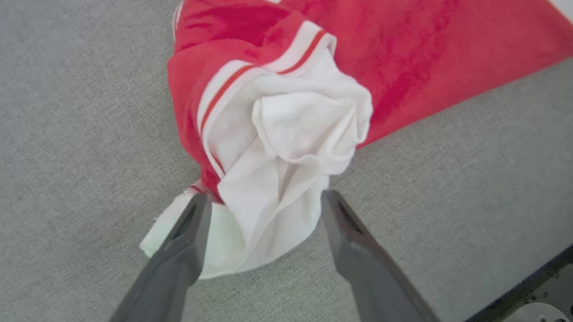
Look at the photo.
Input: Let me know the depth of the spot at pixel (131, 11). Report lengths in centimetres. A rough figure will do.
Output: 18 centimetres
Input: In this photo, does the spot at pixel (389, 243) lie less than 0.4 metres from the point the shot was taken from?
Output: yes
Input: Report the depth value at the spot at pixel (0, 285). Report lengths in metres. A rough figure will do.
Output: 0.17 metres
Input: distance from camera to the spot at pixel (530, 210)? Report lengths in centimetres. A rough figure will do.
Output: 18 centimetres
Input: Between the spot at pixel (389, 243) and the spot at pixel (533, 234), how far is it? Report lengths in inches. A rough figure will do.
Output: 4 inches
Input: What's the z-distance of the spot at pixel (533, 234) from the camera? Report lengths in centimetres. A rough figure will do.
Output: 18 centimetres
